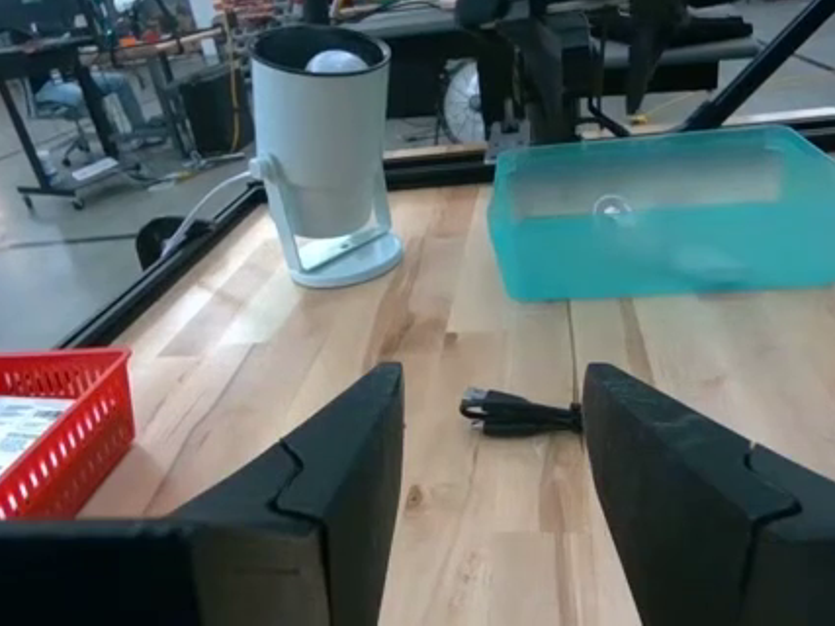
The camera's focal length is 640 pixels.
Estimate the distance from the camera to the white lamp near (321, 87). (Unit: cm)
55.8 centimetres
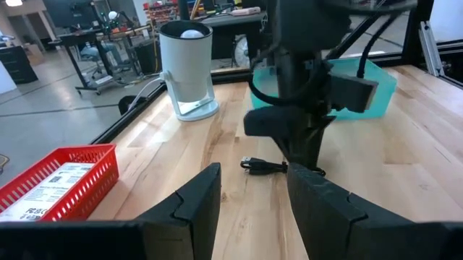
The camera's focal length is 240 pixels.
Estimate the distance from the camera to the white lamp near (185, 35). (Unit: cm)
56.2 centimetres
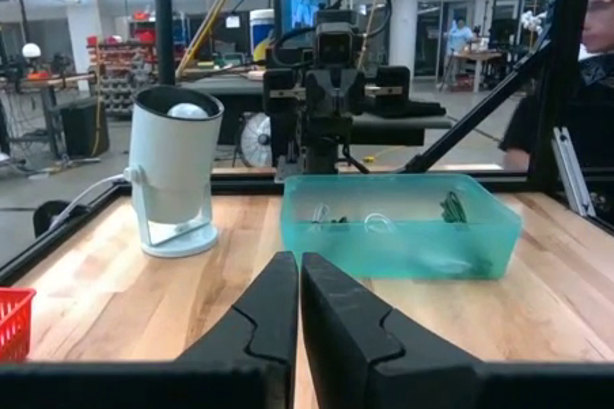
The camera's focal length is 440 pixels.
Estimate the distance from the camera to the white lamp near (177, 113). (Unit: cm)
63.7 centimetres
